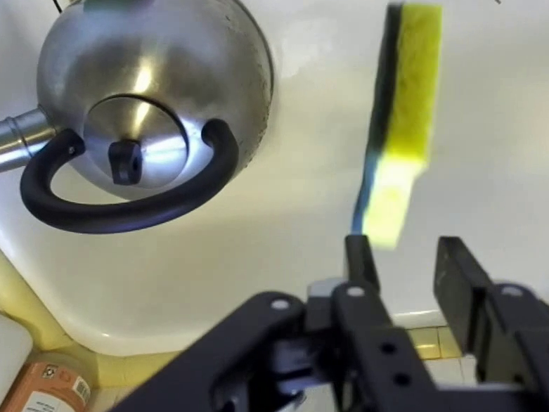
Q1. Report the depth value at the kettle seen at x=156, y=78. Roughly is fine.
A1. 38cm

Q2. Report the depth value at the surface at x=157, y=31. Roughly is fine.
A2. 40cm

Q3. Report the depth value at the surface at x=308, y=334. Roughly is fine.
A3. 12cm

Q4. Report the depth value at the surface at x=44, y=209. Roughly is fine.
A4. 32cm

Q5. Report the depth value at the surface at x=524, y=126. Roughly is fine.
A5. 47cm

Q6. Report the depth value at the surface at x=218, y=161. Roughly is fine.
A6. 35cm

